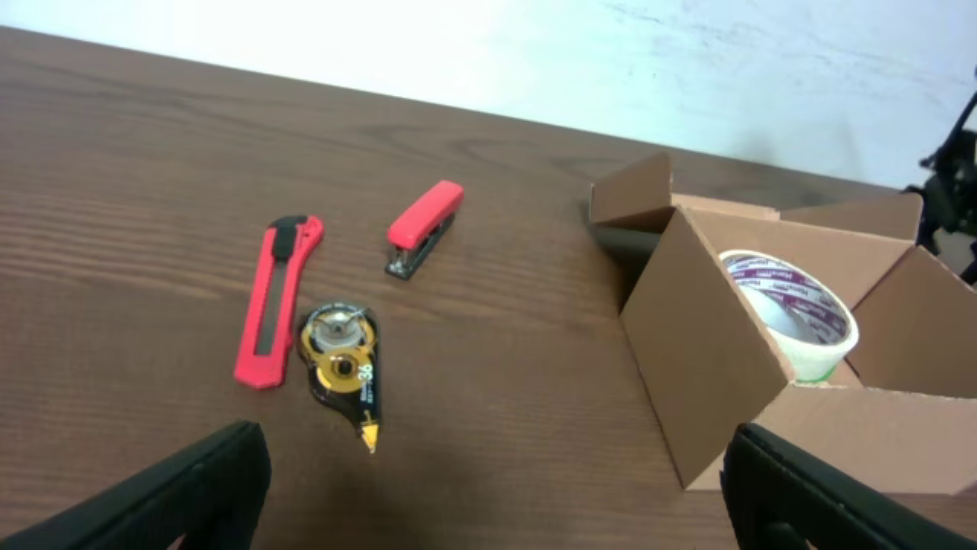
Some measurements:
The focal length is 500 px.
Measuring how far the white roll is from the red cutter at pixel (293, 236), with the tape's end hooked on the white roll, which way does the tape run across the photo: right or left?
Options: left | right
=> left
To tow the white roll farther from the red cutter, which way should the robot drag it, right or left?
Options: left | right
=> right
